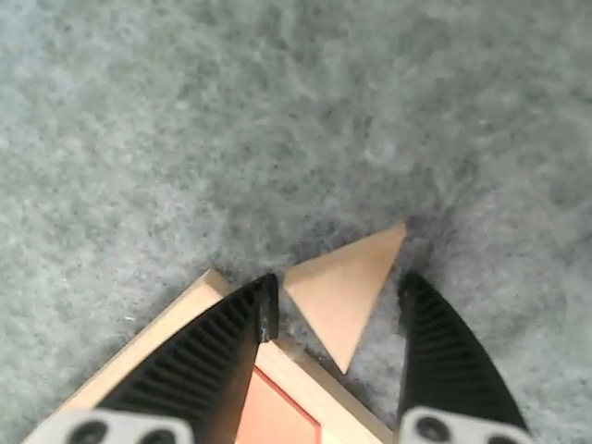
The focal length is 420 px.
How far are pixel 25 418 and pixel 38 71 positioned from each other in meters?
0.127

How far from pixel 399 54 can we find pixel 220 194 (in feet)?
0.189

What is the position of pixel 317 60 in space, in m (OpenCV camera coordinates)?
(0.003, -0.038, 0.099)

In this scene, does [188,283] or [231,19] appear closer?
[231,19]

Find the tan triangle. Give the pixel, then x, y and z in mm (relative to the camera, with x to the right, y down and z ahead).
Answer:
[350, 270], at (12, 13, 112)

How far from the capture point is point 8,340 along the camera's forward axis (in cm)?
14.2

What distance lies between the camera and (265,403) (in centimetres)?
12.8

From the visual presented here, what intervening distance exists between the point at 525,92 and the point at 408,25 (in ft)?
0.102

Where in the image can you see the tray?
[180,314]

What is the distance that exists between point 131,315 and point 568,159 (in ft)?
0.427

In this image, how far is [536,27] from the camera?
9.1 cm

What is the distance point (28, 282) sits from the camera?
0.436ft

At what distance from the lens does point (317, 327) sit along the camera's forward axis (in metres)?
0.118

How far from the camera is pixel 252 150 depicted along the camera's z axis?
4.30 inches

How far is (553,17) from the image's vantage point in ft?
0.295

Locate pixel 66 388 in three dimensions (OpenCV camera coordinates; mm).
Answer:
(-84, 58, 147)

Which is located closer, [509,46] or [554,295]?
[509,46]

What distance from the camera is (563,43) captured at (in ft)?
0.300
